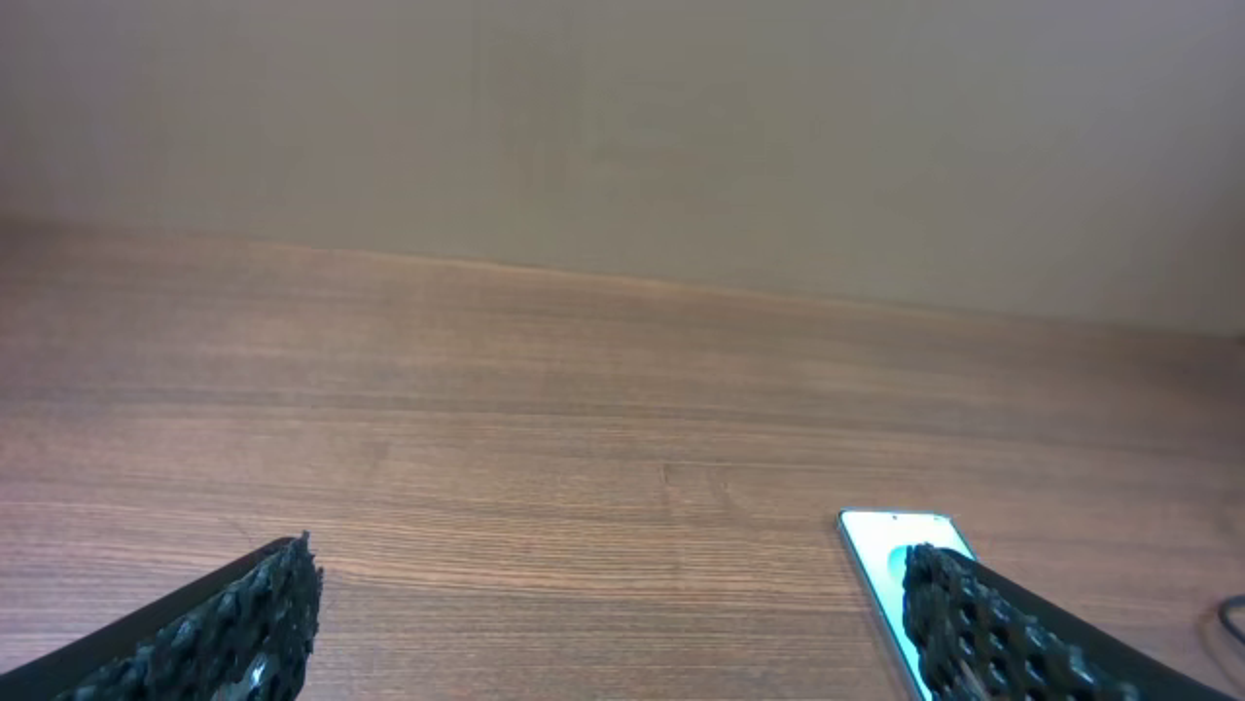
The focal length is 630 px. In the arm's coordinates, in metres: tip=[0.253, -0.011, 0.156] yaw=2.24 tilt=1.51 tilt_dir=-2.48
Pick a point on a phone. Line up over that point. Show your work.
Phone: pixel (880, 532)
Where the gripper would land: below the picture
Gap right in the picture ~ 0.167 m
Gap up in the picture ~ 0.192 m
Picture right, in the arm's axes = (cos(yaw), sin(yaw)) = (cos(2.24), sin(2.24)) = (-0.620, 0.784)
Picture up, in the arm's axes = (-sin(yaw), cos(yaw)) = (-0.784, -0.620)
Move = gap right * picture right + gap up * picture up = 0.167 * (-0.620, 0.784) + 0.192 * (-0.784, -0.620) = (-0.254, 0.012) m
New position = tip + move = (0.253, -0.011) + (-0.254, 0.012) = (-0.001, 0.001) m
Distance to move = sqrt((-0.254)**2 + 0.012**2) = 0.254 m
Lined up already (within 0.02 m)? 0.254 >= 0.02, so no
